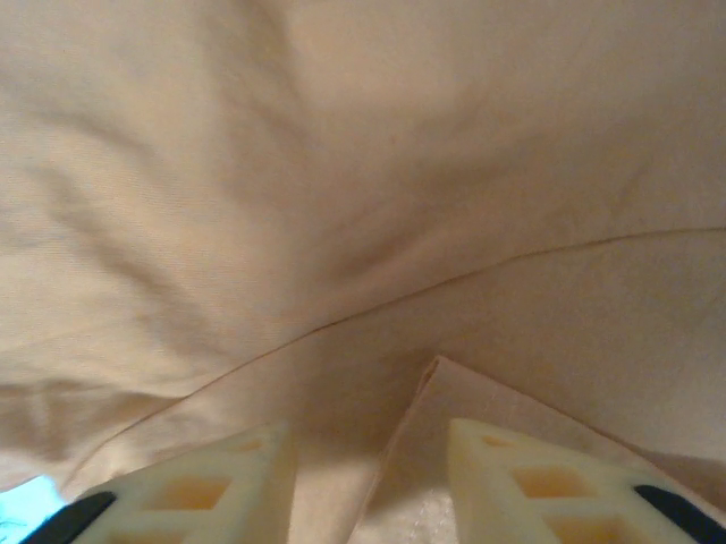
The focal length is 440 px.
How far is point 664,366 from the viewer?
0.357ft

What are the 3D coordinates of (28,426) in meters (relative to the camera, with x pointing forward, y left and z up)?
(0.121, 0.093, -0.043)

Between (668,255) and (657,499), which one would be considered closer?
(657,499)

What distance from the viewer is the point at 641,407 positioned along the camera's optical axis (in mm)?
109

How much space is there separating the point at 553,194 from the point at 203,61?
0.10m

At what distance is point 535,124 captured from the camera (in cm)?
10.9

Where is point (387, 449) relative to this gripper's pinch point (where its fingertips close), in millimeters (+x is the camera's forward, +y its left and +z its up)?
(21, -4, -10)

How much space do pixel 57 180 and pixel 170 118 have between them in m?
0.04

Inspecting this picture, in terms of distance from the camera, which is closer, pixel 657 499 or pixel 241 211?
pixel 657 499

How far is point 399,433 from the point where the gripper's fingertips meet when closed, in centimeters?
2.3

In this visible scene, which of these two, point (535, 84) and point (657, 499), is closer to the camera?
point (657, 499)

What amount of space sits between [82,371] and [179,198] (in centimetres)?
5.4

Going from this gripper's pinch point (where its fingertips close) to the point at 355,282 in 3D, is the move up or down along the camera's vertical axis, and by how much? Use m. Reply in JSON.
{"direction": "up", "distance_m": 0.033}

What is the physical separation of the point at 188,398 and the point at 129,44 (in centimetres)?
9.5

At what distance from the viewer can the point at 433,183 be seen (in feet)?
0.36

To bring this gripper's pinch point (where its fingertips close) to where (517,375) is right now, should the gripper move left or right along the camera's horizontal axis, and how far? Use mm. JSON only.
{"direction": "right", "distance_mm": 37}

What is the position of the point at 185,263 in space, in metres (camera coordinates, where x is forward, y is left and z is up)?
(0.116, 0.048, 0.002)

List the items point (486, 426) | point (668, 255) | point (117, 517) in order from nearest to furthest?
point (117, 517)
point (486, 426)
point (668, 255)

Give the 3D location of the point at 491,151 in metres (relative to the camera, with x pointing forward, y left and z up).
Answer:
(0.110, -0.031, 0.030)

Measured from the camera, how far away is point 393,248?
0.11 meters

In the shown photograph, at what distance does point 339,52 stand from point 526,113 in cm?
4.9

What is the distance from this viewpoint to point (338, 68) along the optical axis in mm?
112

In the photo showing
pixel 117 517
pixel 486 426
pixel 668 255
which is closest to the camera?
pixel 117 517

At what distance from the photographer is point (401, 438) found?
114 mm

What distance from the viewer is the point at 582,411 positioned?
0.11 meters

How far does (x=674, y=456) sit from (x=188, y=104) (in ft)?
0.50

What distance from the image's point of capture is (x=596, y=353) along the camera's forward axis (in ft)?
0.36
